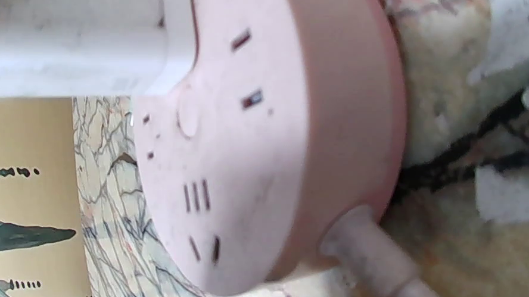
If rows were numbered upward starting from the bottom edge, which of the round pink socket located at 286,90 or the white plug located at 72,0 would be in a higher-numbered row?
the white plug
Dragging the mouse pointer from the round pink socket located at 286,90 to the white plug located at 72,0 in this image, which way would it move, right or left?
left
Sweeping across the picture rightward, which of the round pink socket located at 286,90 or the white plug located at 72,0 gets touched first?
the white plug
